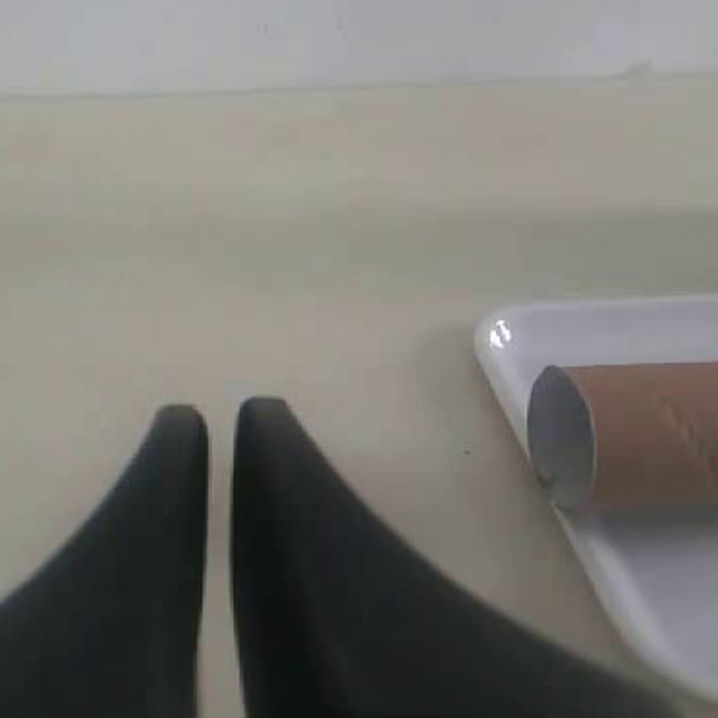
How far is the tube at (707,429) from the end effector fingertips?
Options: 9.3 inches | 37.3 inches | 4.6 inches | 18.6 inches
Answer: 9.3 inches
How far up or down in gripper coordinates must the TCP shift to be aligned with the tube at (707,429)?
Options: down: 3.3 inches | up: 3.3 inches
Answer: down: 3.3 inches
